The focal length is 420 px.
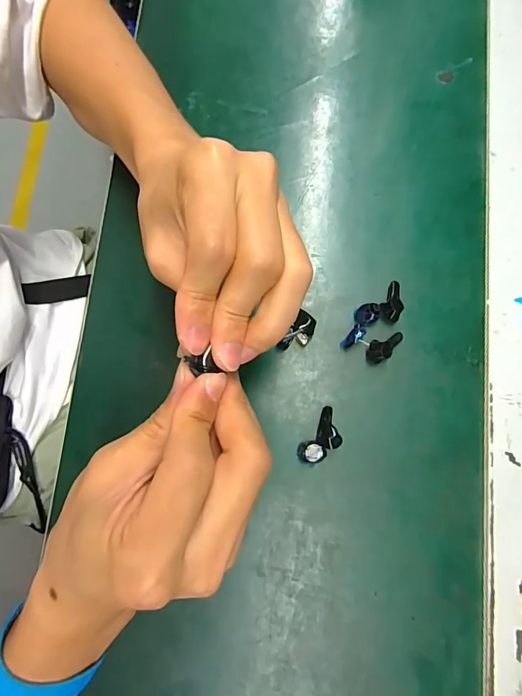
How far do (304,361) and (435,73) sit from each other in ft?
0.872

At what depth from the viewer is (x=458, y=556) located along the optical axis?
0.909 ft

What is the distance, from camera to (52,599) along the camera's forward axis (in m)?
0.187

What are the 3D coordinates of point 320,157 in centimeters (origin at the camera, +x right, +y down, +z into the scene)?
(4.8, -15.3, 33.6)

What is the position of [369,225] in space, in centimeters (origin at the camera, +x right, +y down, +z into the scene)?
(8.4, -9.5, 32.2)

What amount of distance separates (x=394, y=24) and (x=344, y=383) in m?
0.311

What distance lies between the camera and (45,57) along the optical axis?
301mm

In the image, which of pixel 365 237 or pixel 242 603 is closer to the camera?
pixel 242 603

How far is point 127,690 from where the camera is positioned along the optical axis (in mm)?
272

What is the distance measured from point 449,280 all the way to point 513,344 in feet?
0.215

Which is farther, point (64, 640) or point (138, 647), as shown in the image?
point (138, 647)

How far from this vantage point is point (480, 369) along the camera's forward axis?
0.301m

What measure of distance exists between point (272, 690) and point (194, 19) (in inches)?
20.66

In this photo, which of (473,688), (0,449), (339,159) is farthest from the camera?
(0,449)

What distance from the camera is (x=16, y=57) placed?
285 millimetres

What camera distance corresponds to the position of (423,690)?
265 millimetres

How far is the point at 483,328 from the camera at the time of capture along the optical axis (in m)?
0.308

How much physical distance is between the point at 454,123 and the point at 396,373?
0.213 meters

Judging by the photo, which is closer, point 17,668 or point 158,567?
point 158,567

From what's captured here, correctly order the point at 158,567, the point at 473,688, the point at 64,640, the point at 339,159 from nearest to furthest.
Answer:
the point at 158,567 → the point at 64,640 → the point at 473,688 → the point at 339,159

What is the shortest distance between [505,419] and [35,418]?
17.23 inches

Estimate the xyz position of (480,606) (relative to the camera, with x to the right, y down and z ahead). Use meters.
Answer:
(0.143, 0.168, 0.272)

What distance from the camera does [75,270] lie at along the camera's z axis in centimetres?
47.5
